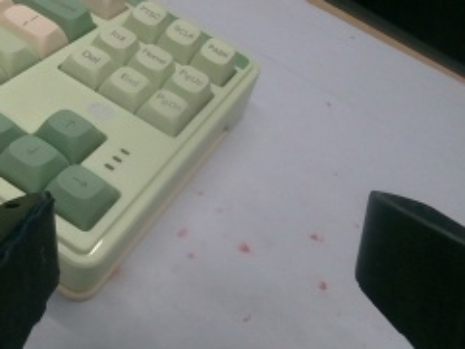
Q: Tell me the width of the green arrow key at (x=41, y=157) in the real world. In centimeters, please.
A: About 1.7 centimeters across.
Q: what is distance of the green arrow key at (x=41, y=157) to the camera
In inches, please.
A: About 5.3 inches from the camera.
